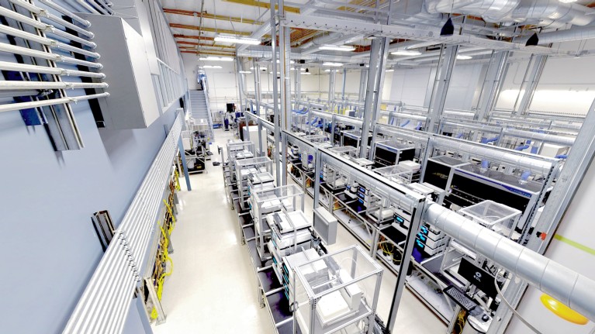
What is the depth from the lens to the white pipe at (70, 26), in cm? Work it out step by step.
Edge pixels: (41, 12), (94, 36)
Physical span across the view ≈ 33.6 cm
Span in the image = √((94 − 41)² + (36 − 12)²) = 58 px
Focal length ≈ 220 px
Depth = focal length × physical span / span in the image = 220 × 33.6 / 58 = 127.4 cm
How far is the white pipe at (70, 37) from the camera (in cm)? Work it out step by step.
Edge pixels: (46, 27), (96, 45)
Physical span across the view ≈ 31.0 cm
Span in the image = √((96 − 46)² + (45 − 27)²) = 53 px
Depth = focal length × physical span / span in the image = 220 × 31.0 / 53 = 128.7 cm
